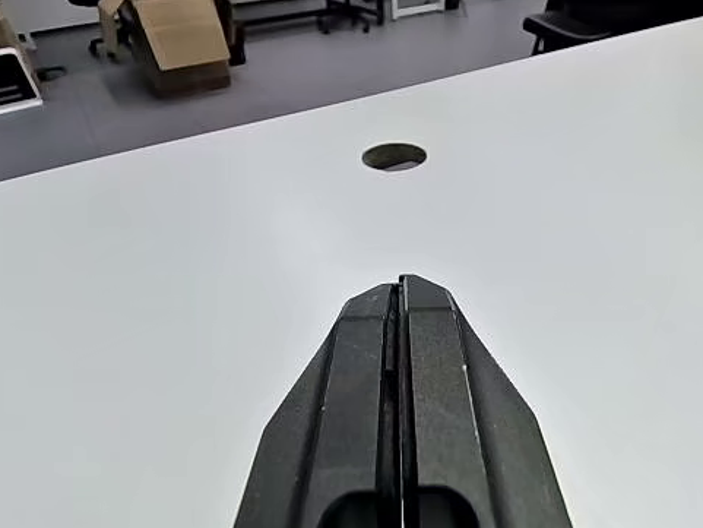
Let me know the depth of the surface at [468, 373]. 6.6 cm
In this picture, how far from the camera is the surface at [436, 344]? 7.0 cm
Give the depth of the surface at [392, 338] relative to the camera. 7.6 cm
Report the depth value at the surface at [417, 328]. 7.3 cm
